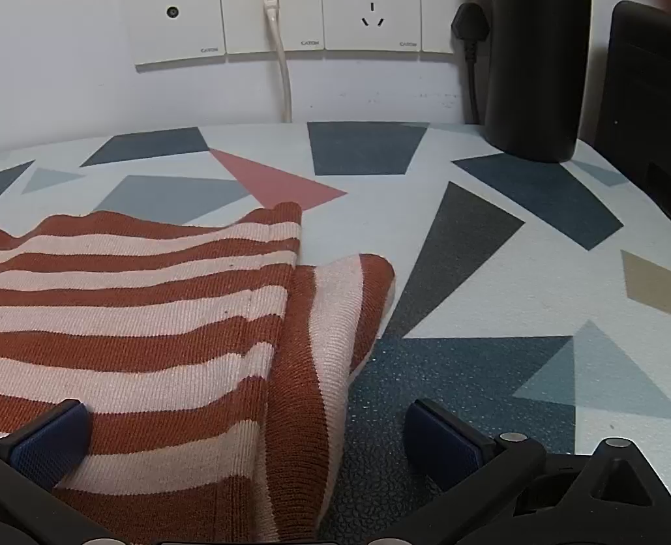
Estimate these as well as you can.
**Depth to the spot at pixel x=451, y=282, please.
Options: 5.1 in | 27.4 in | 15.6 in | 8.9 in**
8.9 in

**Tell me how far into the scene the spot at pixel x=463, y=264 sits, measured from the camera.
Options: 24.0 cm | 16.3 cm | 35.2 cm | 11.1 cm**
24.0 cm

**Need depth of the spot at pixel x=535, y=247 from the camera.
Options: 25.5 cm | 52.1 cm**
25.5 cm

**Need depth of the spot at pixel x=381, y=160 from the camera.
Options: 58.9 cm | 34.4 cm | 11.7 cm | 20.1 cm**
34.4 cm

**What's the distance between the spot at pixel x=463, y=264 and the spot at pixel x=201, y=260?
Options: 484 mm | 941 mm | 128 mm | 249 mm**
128 mm

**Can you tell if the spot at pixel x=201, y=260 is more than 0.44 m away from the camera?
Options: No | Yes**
No

